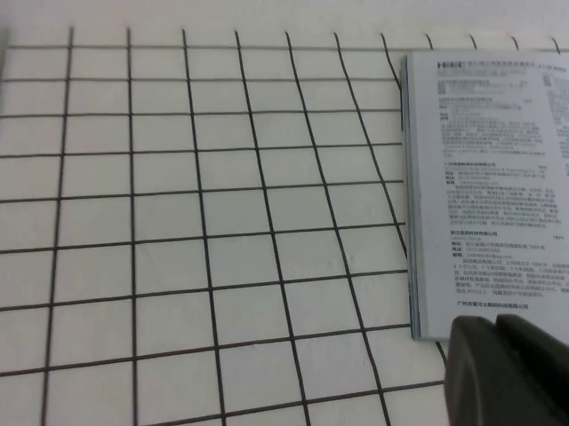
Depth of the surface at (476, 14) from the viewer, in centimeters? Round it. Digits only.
59
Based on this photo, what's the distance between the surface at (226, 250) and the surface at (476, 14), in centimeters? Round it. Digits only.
40
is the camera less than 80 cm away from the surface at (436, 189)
yep
